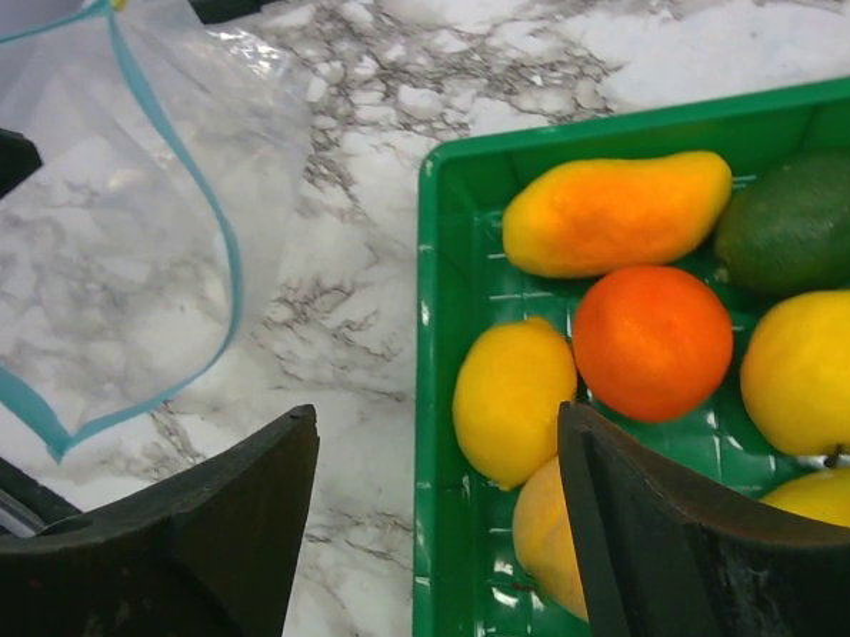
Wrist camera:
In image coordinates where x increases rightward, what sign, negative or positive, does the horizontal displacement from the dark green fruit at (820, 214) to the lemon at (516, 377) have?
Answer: Negative
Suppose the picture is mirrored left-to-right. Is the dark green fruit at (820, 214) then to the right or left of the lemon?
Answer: Left
